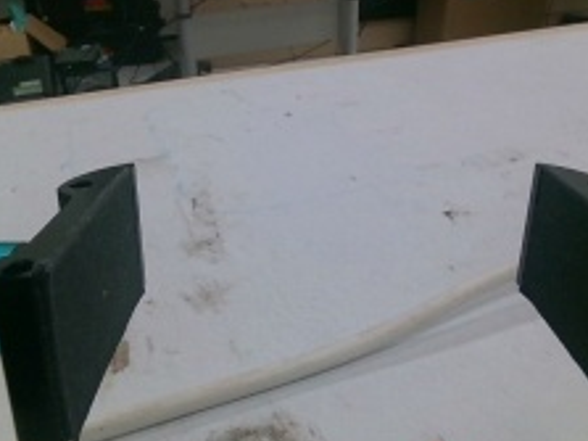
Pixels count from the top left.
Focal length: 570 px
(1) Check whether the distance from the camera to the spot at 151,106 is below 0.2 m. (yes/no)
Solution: No
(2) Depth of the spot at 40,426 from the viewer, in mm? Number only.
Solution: 76
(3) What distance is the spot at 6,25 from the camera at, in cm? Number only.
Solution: 233.7
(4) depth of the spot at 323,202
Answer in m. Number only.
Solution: 0.294
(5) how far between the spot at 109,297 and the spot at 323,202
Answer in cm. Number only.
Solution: 20.8
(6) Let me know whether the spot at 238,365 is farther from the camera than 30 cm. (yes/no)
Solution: No
